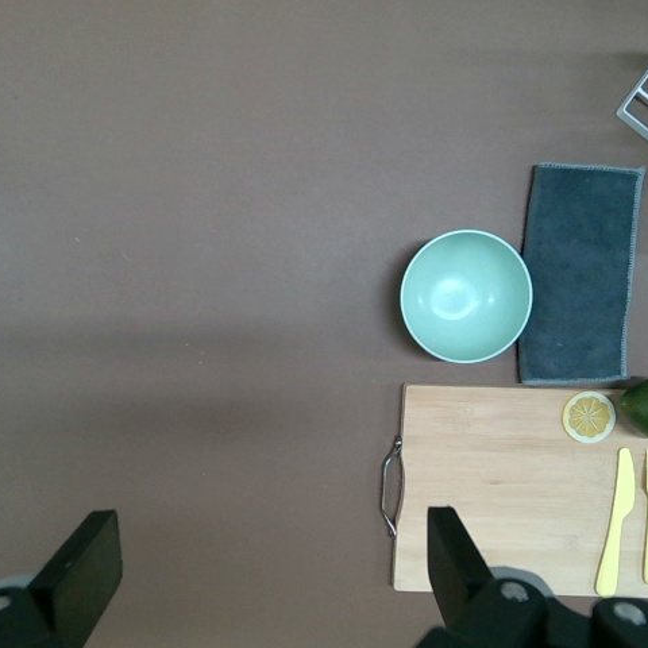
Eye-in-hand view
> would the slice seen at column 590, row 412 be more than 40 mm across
yes
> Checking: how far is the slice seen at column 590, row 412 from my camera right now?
571 mm
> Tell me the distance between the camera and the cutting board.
575 mm
